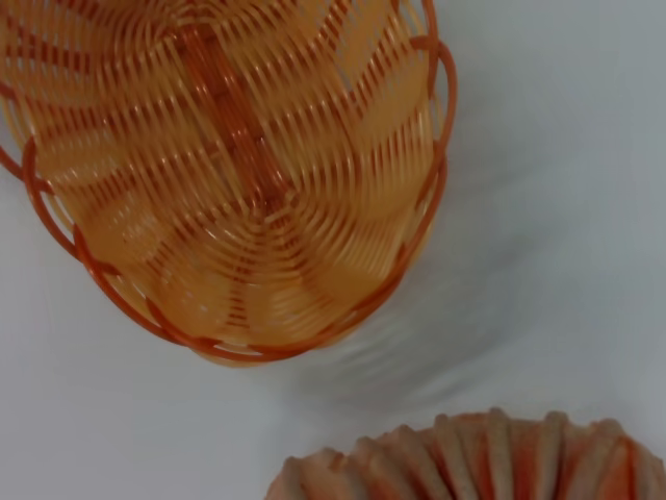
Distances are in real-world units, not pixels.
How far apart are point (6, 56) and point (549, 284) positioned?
18.0cm

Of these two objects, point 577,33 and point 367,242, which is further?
point 577,33

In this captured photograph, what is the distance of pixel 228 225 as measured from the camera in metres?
0.197

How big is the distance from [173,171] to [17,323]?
7.3 centimetres

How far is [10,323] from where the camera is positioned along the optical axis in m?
0.209

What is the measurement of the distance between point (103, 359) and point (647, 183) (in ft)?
0.623

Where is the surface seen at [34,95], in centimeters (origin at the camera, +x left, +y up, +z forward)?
(9.0, 4.6, 18.7)

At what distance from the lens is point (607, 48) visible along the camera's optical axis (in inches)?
8.96

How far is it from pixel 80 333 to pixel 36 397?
0.023m

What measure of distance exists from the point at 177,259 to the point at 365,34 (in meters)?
0.089

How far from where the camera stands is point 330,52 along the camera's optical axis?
0.675ft

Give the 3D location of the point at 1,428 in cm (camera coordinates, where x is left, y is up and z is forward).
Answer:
(10.7, -5.6, 20.1)

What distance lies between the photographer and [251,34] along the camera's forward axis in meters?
0.212

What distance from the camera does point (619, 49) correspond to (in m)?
0.227

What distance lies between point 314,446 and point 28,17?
0.158 meters

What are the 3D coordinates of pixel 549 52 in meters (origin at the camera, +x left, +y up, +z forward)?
(-0.075, 0.071, 0.228)

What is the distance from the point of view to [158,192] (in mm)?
198

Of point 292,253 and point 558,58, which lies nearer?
point 292,253

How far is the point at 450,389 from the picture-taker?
0.200 m

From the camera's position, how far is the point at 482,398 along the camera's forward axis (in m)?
0.199

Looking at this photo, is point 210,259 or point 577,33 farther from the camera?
point 577,33
